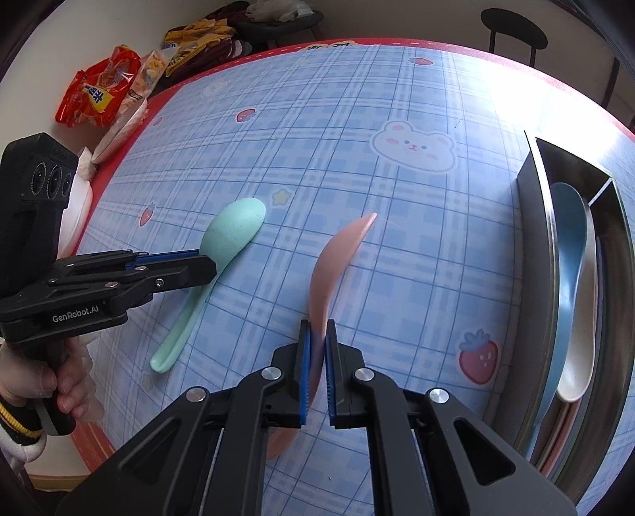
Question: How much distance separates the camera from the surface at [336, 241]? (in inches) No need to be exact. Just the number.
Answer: 5

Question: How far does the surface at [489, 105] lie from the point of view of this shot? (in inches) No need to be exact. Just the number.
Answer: 6

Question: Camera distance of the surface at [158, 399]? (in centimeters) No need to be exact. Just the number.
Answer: 14

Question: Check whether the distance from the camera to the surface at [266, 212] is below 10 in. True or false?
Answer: True

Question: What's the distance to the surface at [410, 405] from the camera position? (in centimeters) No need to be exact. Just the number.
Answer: 7

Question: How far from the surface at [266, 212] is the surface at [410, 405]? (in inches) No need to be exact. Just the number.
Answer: 6

